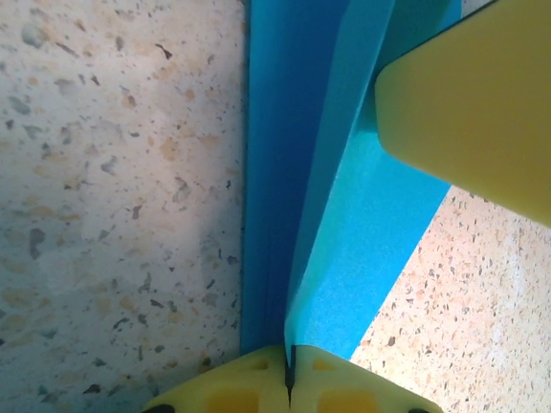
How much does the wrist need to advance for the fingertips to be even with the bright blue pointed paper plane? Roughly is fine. 3 cm.
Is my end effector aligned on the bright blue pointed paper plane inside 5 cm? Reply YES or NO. YES.
